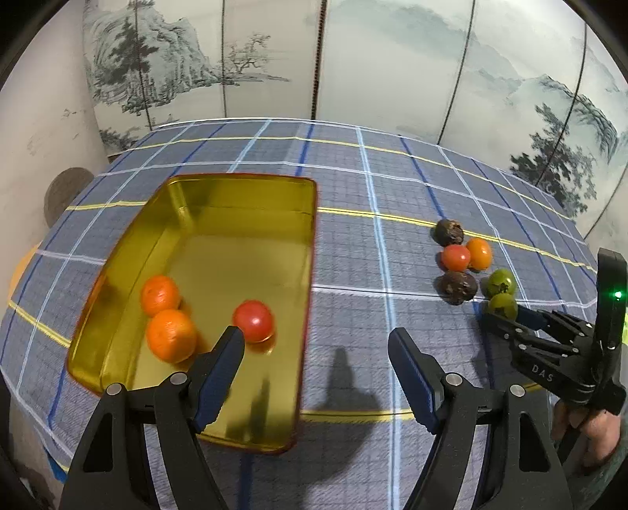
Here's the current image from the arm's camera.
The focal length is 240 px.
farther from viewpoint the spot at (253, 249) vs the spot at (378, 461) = spot at (253, 249)
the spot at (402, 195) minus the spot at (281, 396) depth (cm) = 17
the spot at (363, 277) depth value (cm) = 22
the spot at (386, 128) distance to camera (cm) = 77
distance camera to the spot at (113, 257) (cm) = 16
